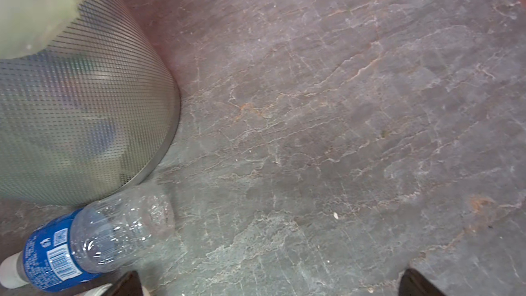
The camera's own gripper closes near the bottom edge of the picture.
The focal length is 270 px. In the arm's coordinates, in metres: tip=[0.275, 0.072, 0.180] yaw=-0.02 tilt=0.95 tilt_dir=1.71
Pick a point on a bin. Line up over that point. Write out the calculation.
Bin: pixel (57, 118)
Spot straight below the gripper: (304, 281)
Gap right in the image ≈ -0.176 m
Gap up in the image ≈ 0.110 m
Image right, in the arm's axes = (cos(yaw), sin(yaw)) = (cos(-0.02), sin(-0.02)) = (1.000, -0.020)
Image up, in the arm's axes = (-sin(yaw), cos(yaw)) = (0.020, 1.000)
Move = gap right * image right + gap up * image up = -0.176 * (1.000, -0.020) + 0.110 * (0.020, 1.000) = (-0.174, 0.114) m
New position = tip + move = (0.275, 0.072) + (-0.174, 0.114) = (0.101, 0.186) m
Distance to move = sqrt((-0.174)^2 + 0.114^2) = 0.208 m
Lined up before the move (within 0.02 m)? 0.208 >= 0.02, so no
